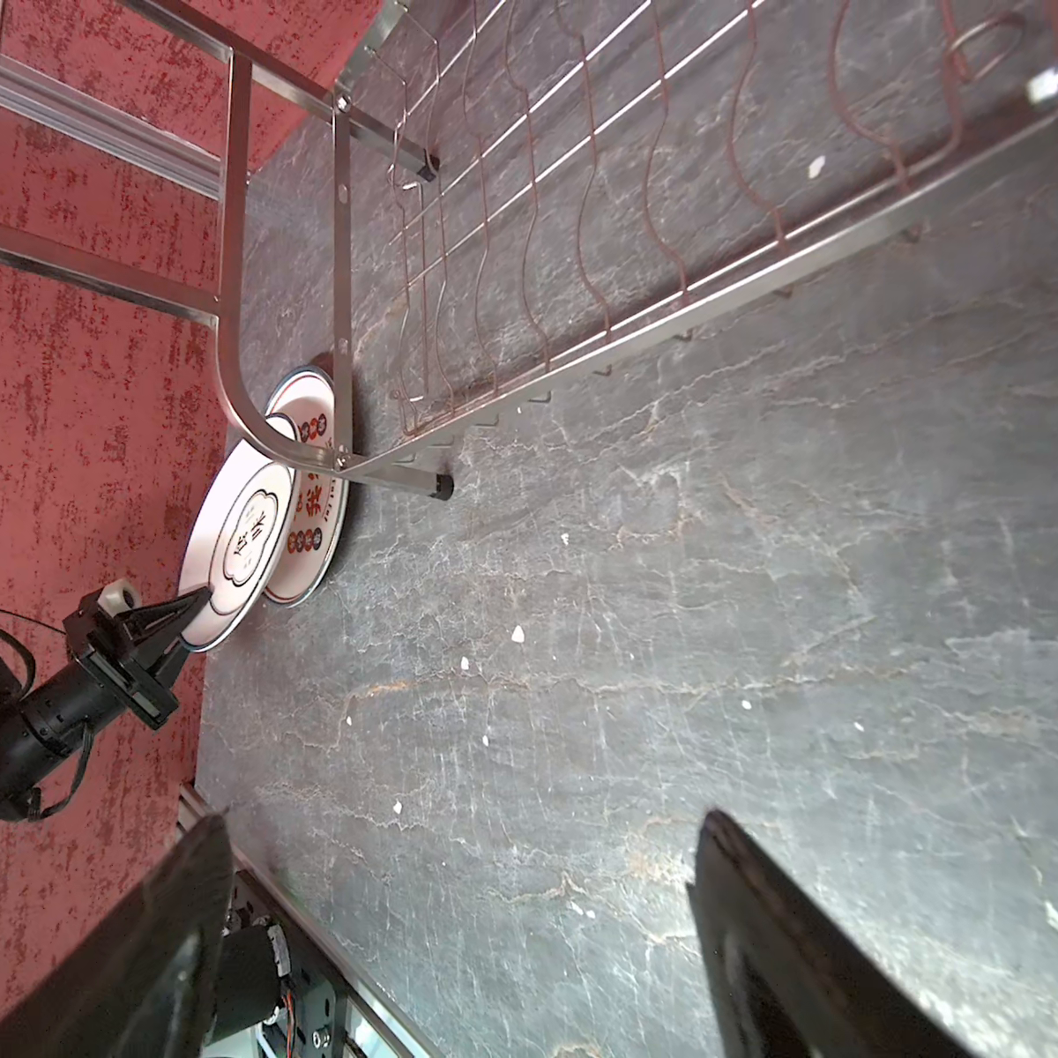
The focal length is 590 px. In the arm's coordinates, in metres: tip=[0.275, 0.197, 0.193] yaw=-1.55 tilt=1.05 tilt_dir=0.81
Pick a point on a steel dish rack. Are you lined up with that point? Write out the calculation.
Steel dish rack: at (590, 200)
Spot straight below the gripper: (861, 745)
Error right in the picture ≈ -0.097 m
Error up in the picture ≈ 0.253 m
Picture right, in the arm's axes = (cos(yaw), sin(yaw)) = (cos(-1.55), sin(-1.55)) = (0.021, -1.000)
Picture up, in the arm's axes = (-sin(yaw), cos(yaw)) = (1.000, 0.021)
Move = error right × picture right + error up × picture up = -0.097 × (0.021, -1.000) + 0.253 × (1.000, 0.021) = (0.251, 0.102) m
New position = tip + move = (0.275, 0.197) + (0.251, 0.102) = (0.526, 0.299) m
Length of the move = √(0.251² + 0.102²) = 0.271 m
Lined up (within 0.02 m)? 0.271 ≥ 0.02, so no
